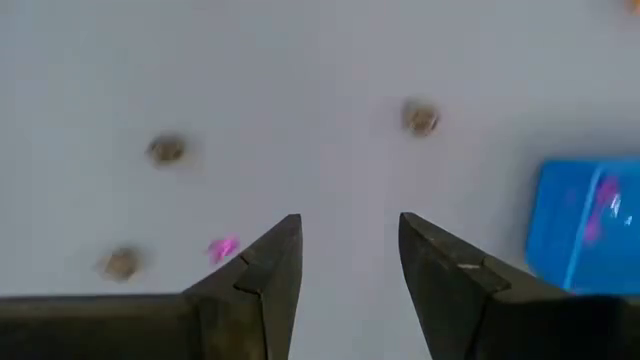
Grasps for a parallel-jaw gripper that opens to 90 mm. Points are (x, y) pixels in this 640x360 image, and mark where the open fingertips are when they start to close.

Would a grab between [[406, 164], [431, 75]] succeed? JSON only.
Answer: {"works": true}

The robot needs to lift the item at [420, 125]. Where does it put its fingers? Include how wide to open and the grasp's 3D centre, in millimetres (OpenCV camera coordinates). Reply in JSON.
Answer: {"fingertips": [[418, 97], [418, 145]], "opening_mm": 33, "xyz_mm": [71, -40, 228]}

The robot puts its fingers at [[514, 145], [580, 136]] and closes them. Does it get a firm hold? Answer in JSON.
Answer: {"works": false, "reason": "slips"}

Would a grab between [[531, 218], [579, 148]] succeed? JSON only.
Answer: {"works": false, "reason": "slips"}

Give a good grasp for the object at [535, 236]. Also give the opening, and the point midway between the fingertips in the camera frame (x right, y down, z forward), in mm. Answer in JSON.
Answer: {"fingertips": [[526, 186], [605, 152]], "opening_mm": 60, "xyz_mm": [175, -7, 227]}

